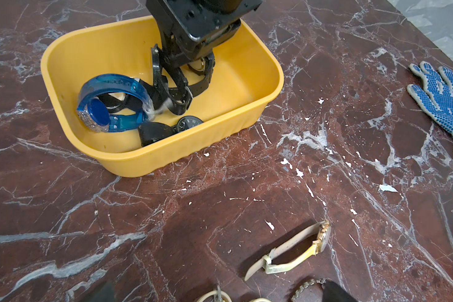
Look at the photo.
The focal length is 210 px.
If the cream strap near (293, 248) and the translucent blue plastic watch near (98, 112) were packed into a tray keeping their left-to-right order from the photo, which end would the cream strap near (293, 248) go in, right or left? Right.
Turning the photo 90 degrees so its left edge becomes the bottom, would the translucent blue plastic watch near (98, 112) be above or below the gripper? Below.
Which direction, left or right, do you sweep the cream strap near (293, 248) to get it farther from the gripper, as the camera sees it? Right.
